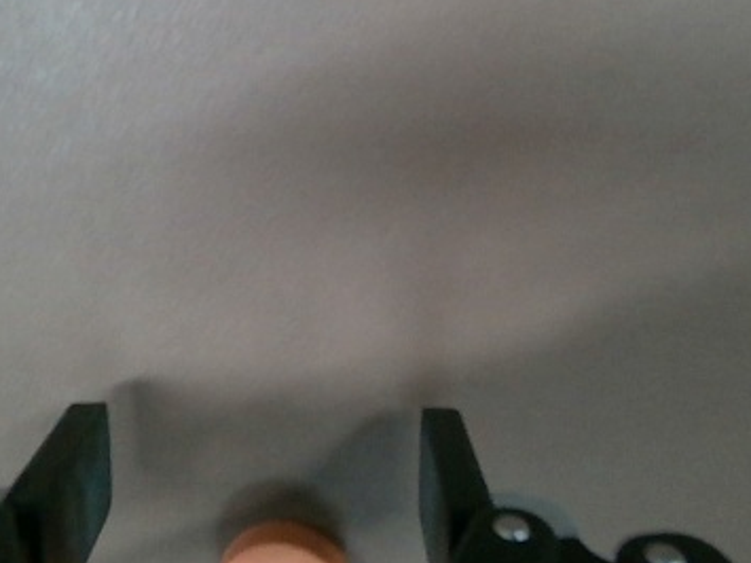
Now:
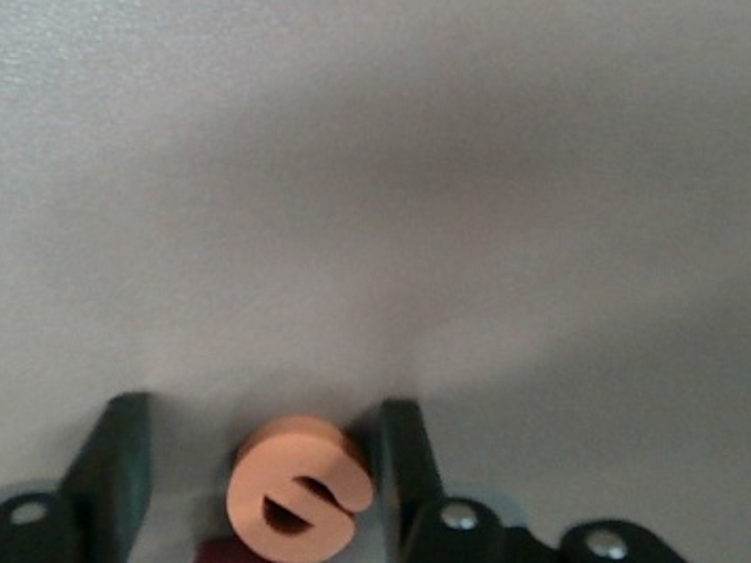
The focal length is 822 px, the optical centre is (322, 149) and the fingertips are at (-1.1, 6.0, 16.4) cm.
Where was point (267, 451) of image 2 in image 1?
[248, 559]
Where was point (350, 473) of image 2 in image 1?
out of view
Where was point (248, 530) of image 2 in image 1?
out of view
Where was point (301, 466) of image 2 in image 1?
out of view
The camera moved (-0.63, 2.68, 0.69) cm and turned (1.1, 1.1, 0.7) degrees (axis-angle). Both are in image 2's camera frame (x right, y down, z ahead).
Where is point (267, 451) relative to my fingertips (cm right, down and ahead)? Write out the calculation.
Match in image 1: (248, 559)
Lens distortion: small
With the camera's turn undone = (248, 559) rotated by (-1.1, -1.1, -0.7) degrees = (236, 581)
Shift in y = 581 - 451 = 130 px
Pixels from centre = 581 - 149 = 432 px
Depth = (focal length * move down - pixels from centre * move ahead) / shift = (822 * 2.68 - 432 * 0.69) / 130 = (2202.96 - 298.08) / 130 = 1904.88 / 130 = 14.7 cm
Right of the camera = (x - centre x) * depth / focal length = (267 - 322) * 14.7 / 822 = -1.0 cm
Down from the camera = (y - centre y) * depth / focal length = (451 - 149) * 14.7 / 822 = 5.4 cm
From the fingertips = (right, down, depth) - fingertips = (-1.0, 5.4, 14.7) - (-1.1, 6.0, 16.4) = (0.1, -0.6, -1.7) cm
Would the fingertips close on that exact spot? yes
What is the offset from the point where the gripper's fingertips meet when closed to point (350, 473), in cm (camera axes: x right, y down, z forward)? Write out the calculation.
Match in image 1: out of view, so can't triangulate
Estimated depth ~ 14.6 cm
Right of the camera = (x - centre x) * depth / focal length = (350 - 322) * 14.6 / 822 = 0.5 cm
Down from the camera = (y - centre y) * depth / focal length = (473 - 149) * 14.6 / 822 = 5.8 cm
From the fingertips = (right, down, depth) - fingertips = (0.5, 5.8, 14.6) - (-1.1, 6.0, 16.4) = (1.6, -0.2, -1.8) cm
Would the fingertips close on that exact spot? yes
